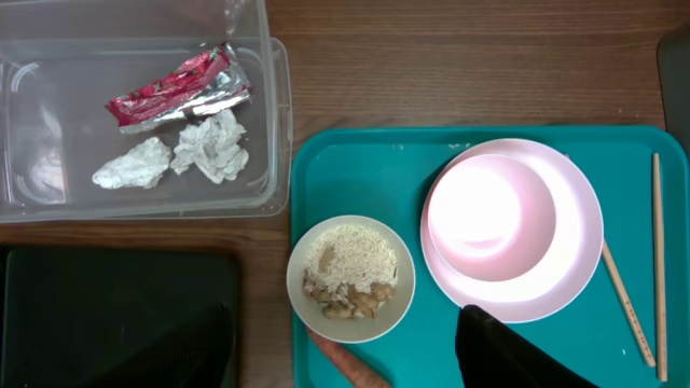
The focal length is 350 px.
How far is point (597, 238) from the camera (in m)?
0.35
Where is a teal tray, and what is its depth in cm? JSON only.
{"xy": [364, 170], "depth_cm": 37.3}
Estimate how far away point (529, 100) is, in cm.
37.6
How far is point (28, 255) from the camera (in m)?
0.37
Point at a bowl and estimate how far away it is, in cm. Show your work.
Position in the image: (343, 330)
Endpoints: (287, 279), (415, 279)
Span in pixels = 415 − 287 = 128 px
Real span ≈ 12.1 cm
Depth = focal length × real span ÷ span in pixels = 350 × 12.1 ÷ 128 = 33.1 cm
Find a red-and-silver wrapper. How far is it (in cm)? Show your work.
Position in the image: (205, 87)
Endpoints: (120, 127), (242, 67)
Span in pixels = √((242 − 120)² + (127 − 67)²) = 136 px
Real span ≈ 13.0 cm
Depth = focal length × real span ÷ span in pixels = 350 × 13.0 ÷ 136 = 33.5 cm
